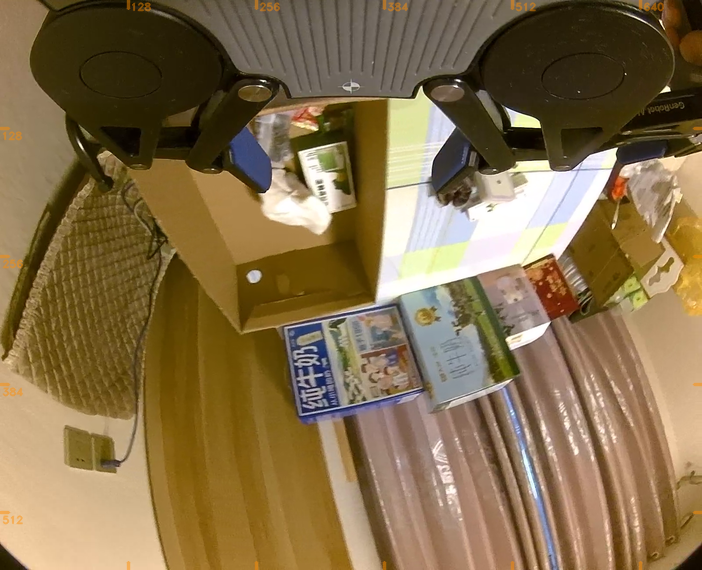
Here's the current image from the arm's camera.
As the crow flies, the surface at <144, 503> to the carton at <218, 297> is 71 cm.
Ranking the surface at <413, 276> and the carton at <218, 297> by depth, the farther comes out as the surface at <413, 276>.
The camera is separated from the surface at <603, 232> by 113 cm.
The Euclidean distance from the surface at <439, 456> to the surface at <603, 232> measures 126 cm.
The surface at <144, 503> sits 56 cm from the camera.
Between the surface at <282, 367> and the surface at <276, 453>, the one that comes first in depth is the surface at <276, 453>.
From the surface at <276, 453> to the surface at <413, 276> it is 53 cm.
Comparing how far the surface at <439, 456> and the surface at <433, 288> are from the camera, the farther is the surface at <439, 456>.
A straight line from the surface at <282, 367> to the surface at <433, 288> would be 42 cm long.
